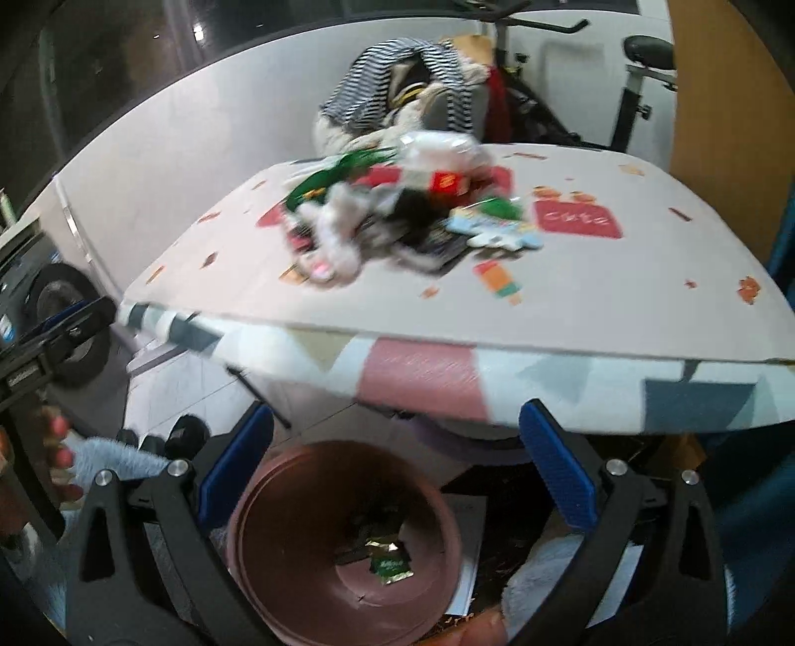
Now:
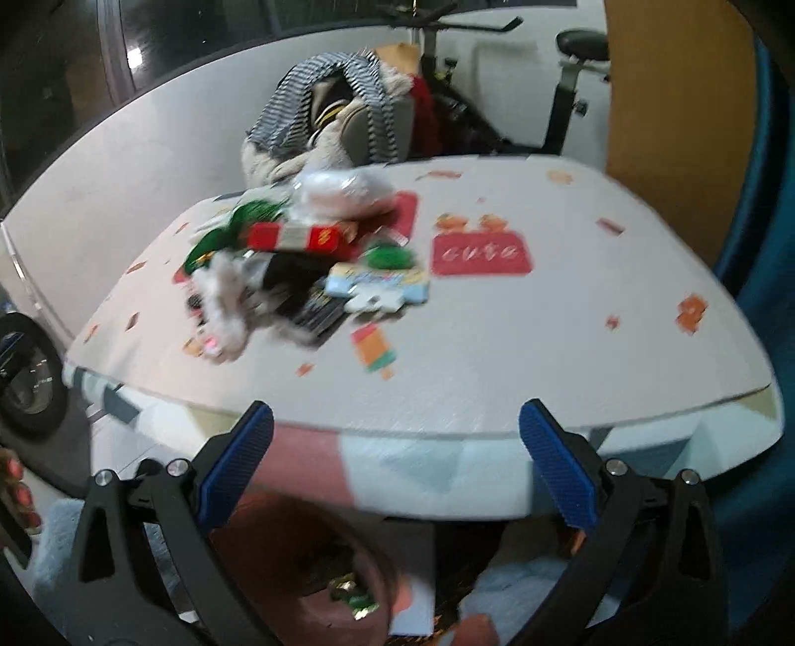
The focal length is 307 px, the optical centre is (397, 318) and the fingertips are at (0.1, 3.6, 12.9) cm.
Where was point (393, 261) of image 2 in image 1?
[508, 212]
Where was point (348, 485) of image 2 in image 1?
[483, 398]
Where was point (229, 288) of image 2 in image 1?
[347, 217]
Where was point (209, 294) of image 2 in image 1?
[324, 221]
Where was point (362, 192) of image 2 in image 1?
[474, 152]
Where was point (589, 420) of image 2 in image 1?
[682, 353]
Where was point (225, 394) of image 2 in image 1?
[338, 314]
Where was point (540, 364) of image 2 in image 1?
[640, 307]
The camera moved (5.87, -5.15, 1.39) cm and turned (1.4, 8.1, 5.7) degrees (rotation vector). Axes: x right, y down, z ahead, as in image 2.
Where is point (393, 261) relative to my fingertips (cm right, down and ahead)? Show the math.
Match in image 1: (508, 212)
Lens distortion: too large to triangulate
Depth ≈ 26.1 cm
Right of the camera = (x - centre x) * depth / focal length = (393 - 397) * 26.1 / 307 = -0.3 cm
Down from the camera = (y - centre y) * depth / focal length = (261 - 318) * 26.1 / 307 = -4.8 cm
Offset = (right, down, depth) - fingertips = (-0.3, -4.8, 26.1) - (0.1, 3.6, 12.9) = (-0.4, -8.4, 13.2) cm
Is that point where the fingertips would close? no
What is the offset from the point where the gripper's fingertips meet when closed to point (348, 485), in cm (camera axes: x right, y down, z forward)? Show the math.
Match in image 1: (483, 398)
Lens distortion: too large to triangulate
Depth ≈ 15.8 cm
Right of the camera ≈ -2.9 cm
Down from the camera ≈ 9.7 cm
Offset = (right, down, depth) - fingertips = (-2.9, 9.7, 15.8) - (0.1, 3.6, 12.9) = (-3.0, 6.1, 2.9) cm
Is that point where the fingertips would close? no
